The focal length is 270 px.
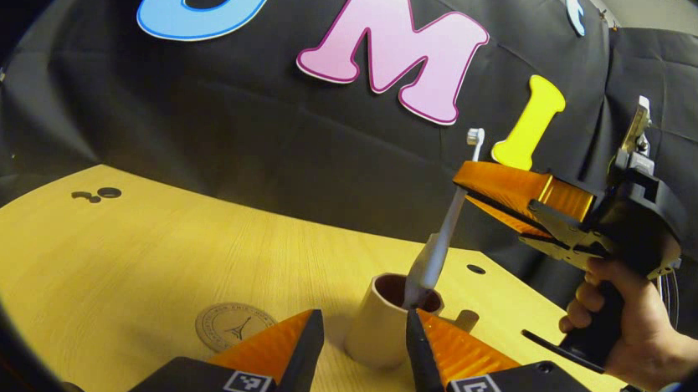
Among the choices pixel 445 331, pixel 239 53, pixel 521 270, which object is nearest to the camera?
pixel 445 331

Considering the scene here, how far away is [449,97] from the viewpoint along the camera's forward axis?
0.51 metres

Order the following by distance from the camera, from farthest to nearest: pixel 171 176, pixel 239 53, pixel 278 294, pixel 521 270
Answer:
pixel 521 270
pixel 171 176
pixel 239 53
pixel 278 294

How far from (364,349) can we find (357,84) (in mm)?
479

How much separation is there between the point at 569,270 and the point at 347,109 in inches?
37.94

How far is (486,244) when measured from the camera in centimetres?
73.1

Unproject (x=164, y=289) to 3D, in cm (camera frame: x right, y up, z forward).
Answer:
(-21.6, -12.1, 23.8)

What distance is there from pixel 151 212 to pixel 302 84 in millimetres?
377

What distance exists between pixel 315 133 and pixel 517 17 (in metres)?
0.62

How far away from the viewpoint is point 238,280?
1.043ft

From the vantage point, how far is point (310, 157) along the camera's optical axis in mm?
526

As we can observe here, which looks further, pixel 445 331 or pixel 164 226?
pixel 164 226

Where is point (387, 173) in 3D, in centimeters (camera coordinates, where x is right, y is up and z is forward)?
(8.3, 5.5, 56.6)

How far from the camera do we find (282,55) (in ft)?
1.35

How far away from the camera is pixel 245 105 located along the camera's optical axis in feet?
1.47

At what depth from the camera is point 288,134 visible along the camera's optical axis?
19.43 inches

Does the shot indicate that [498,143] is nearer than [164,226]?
No

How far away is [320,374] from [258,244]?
0.28 metres

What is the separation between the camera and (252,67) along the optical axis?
1.350 feet

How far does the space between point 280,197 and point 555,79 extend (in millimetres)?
811

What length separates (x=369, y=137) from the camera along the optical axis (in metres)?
0.52

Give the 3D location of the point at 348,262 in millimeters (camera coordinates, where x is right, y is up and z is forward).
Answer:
(-2, -137, 470)
